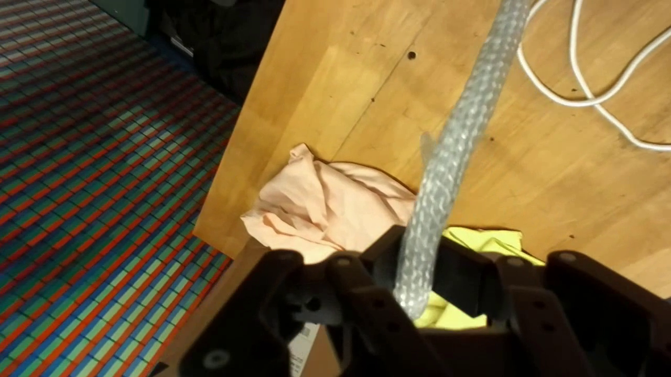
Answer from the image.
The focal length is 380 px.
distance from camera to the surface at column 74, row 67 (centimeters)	120.9
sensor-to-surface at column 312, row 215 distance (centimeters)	52.3
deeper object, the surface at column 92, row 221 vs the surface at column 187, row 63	surface at column 187, row 63
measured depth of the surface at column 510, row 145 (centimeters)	44.6
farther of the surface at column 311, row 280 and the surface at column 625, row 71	surface at column 625, row 71
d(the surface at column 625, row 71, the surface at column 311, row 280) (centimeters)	39.8
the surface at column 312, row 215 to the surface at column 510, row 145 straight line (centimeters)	26.3
